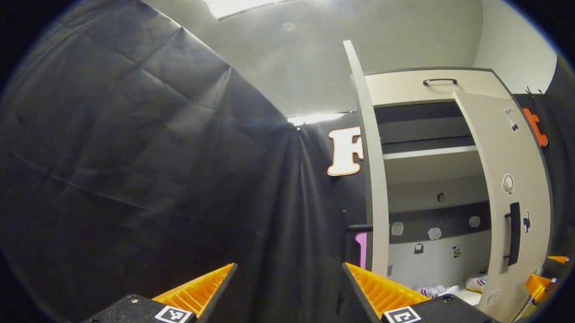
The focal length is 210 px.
what is distance of the surface at column 269, row 167 to the camera
The camera sees the surface at column 269, row 167 at a depth of 843 millimetres.

Which of the surface at column 433, row 218 and the surface at column 274, row 265 is the camera farther from?
Of the surface at column 433, row 218 and the surface at column 274, row 265, the one sitting further away is the surface at column 274, row 265.

Is the separation between the surface at column 274, row 179 and the camera under 670 millimetres? Reply YES or NO.
NO

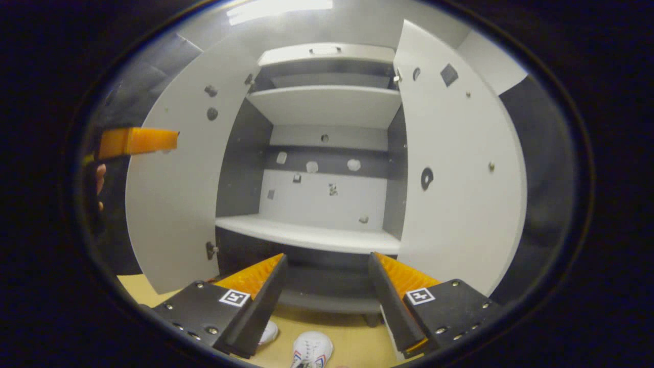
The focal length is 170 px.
what is distance of the surface at column 306, row 258 to the camera
The camera sees the surface at column 306, row 258 at a depth of 572 millimetres.

Which of the surface at column 413, row 113 and the surface at column 375, row 115 is the camera farther from?
Of the surface at column 413, row 113 and the surface at column 375, row 115, the one sitting further away is the surface at column 375, row 115.

Is the separation between the surface at column 323, row 150 and the camera under 390 millimetres? Reply YES or NO.
NO

